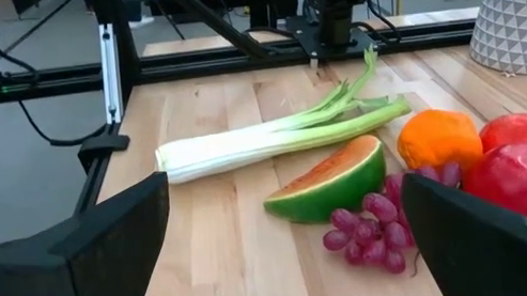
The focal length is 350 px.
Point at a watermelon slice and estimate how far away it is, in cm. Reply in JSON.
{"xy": [347, 176], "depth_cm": 31.3}
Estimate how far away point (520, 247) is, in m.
0.066
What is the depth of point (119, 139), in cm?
43.9
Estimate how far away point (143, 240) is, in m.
0.085
